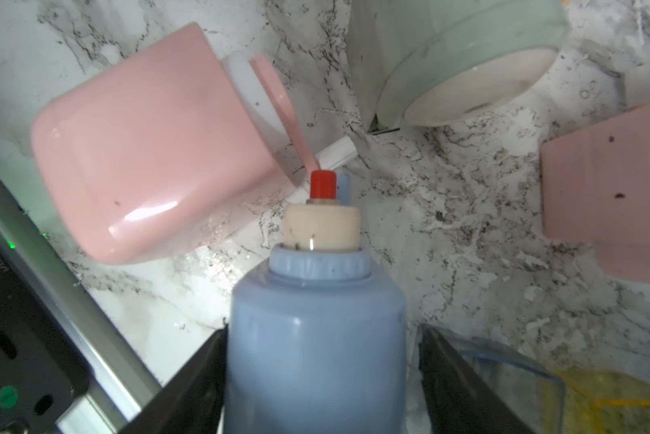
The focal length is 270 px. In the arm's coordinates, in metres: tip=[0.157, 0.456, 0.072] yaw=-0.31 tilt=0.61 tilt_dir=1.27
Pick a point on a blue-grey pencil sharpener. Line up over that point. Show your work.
Blue-grey pencil sharpener: pixel (318, 335)
Spot straight below the gripper: (328, 347)
Offset right in the picture ≈ -0.003 m
Offset up in the picture ≈ 0.015 m
Picture right, in the arm's axes = (cos(yaw), sin(yaw)) = (cos(-0.31), sin(-0.31)) = (0.952, -0.305)
Picture up, in the arm's axes = (-sin(yaw), cos(yaw)) = (0.305, 0.952)
Move = offset right · picture right + offset up · picture up = -0.003 · (0.952, -0.305) + 0.015 · (0.305, 0.952) = (0.002, 0.015) m
New position = tip + move = (0.157, 0.456) + (0.002, 0.015) = (0.159, 0.471) m
Length of the move = √(0.002² + 0.015²) = 0.015 m
Lined up before moving (within 0.02 m)? 0.015 < 0.02, so yes
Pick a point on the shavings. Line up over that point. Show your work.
Shavings: pixel (440, 216)
Spot straight below the gripper: (328, 347)
Offset right in the picture ≈ 0.063 m
Offset up in the picture ≈ 0.047 m
Picture right, in the arm's axes = (cos(yaw), sin(yaw)) = (cos(-0.31), sin(-0.31)) = (0.952, -0.305)
Picture up, in the arm's axes = (-sin(yaw), cos(yaw)) = (0.305, 0.952)
Move = offset right · picture right + offset up · picture up = 0.063 · (0.952, -0.305) + 0.047 · (0.305, 0.952) = (0.074, 0.026) m
New position = tip + move = (0.157, 0.456) + (0.074, 0.026) = (0.231, 0.482) m
Length of the move = √(0.074² + 0.026²) = 0.078 m
Lined up before moving (within 0.02 m)? 0.078 ≥ 0.02, so no
